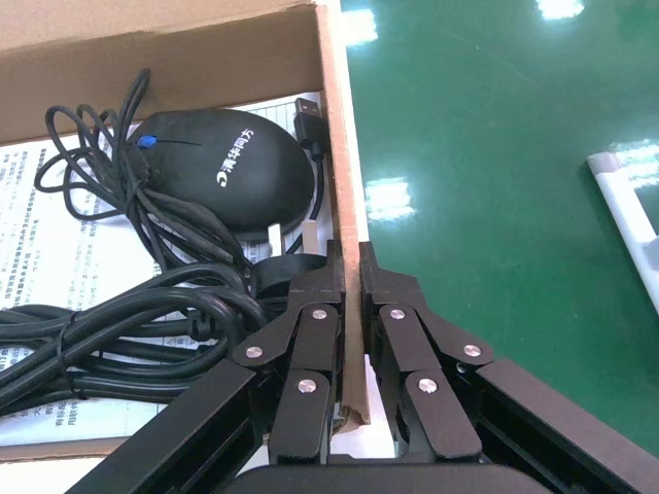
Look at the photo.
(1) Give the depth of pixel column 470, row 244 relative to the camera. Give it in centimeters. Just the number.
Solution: 92.3
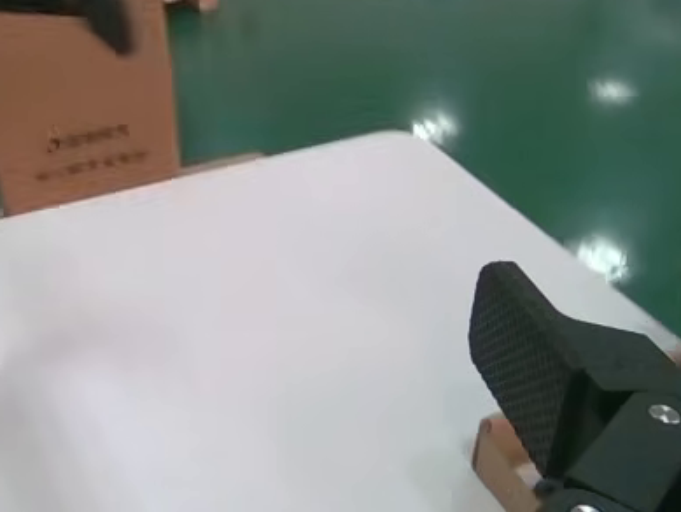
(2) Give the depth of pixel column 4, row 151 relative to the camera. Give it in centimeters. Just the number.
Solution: 156.1
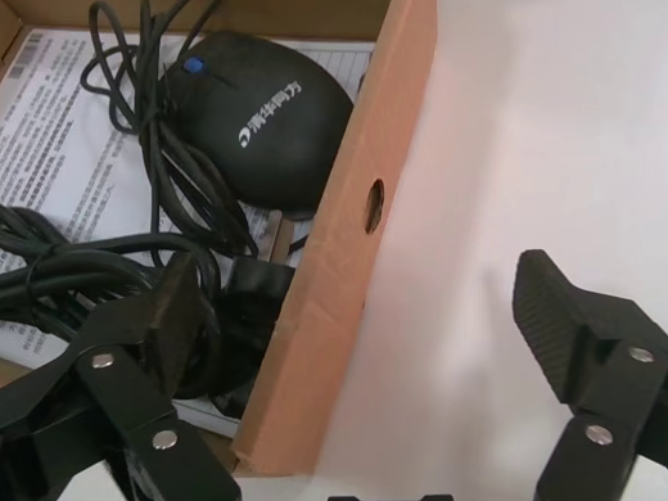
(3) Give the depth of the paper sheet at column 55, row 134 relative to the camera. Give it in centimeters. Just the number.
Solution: 25.9
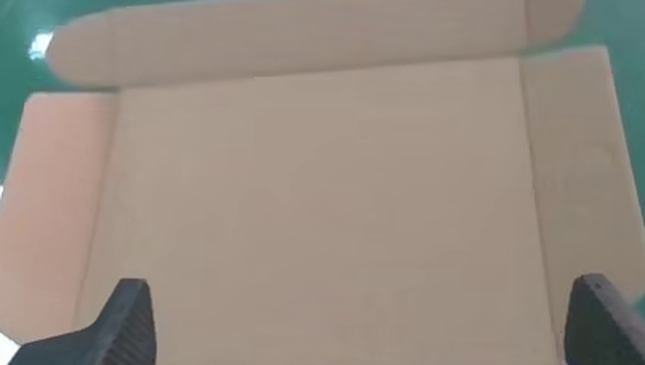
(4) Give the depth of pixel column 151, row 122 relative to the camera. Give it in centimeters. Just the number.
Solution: 40.6
